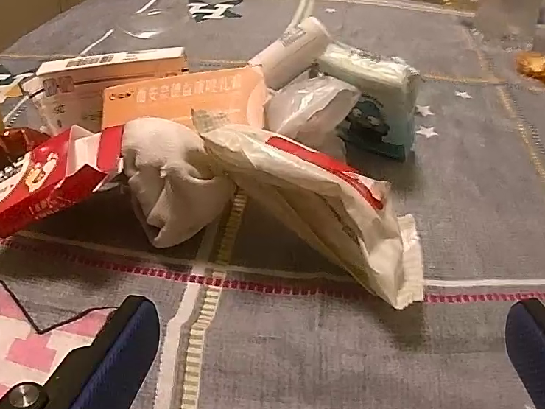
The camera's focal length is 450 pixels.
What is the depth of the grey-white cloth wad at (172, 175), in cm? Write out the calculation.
True size ≈ 5.9 cm
Edge pixels: (145, 117), (199, 232)
Apparent size = sqrt((199 - 145)^2 + (232 - 117)^2) = 127 px
Distance from the camera = focal length * true size / apparent size = 450 * 5.9 / 127 = 20.9 cm
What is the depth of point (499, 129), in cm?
33.5
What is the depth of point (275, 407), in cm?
15.4
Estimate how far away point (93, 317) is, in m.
0.174
